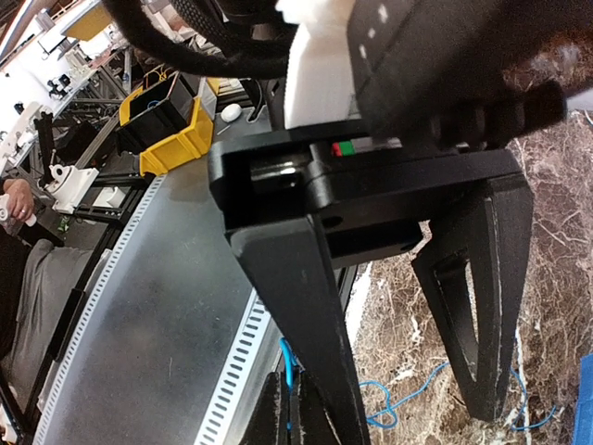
Please give distance of pixel (296, 196) from pixel (503, 180). (Unit: inches)
=> 2.5
So how far away from us is pixel (410, 150) in this picture in inches?
=> 3.3
camera to pixel (296, 196) longer than camera to pixel (173, 253)? (yes/no)
=> no
Estimate the distance between the camera and pixel (503, 180). (Unit: inches)
=> 3.2
Pixel (335, 274) or pixel (376, 220), which one's closer?
=> pixel (376, 220)
Measure how far pixel (130, 182) and pixel (410, 150) are from each other. (Unit: inches)
=> 29.1
How far back from the lens is pixel (130, 182) in inches?
=> 27.3
